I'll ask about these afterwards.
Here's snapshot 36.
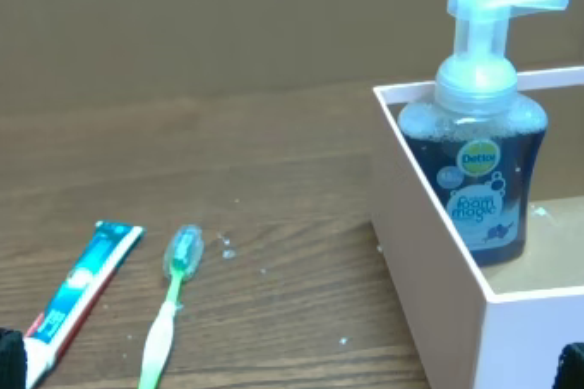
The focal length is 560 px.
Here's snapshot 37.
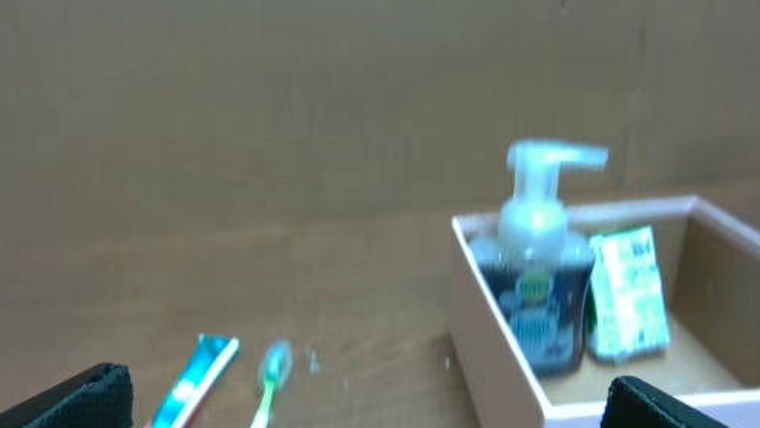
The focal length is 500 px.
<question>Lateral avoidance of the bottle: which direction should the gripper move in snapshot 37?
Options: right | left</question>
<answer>left</answer>
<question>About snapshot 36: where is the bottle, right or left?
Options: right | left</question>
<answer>right</answer>
